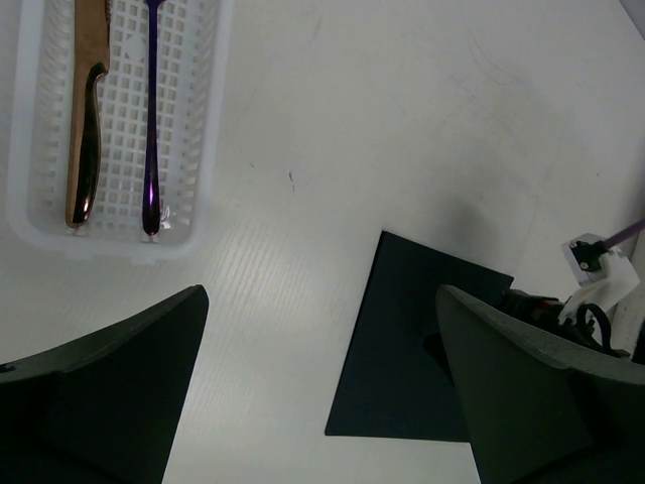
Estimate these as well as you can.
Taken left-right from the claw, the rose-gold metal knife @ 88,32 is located 148 millimeters to the left.
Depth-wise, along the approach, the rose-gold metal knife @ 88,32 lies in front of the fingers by 179 millimeters.
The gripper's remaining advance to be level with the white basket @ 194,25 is 216 millimeters.
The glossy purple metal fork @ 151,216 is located 174 millimeters from the end effector's fingertips.
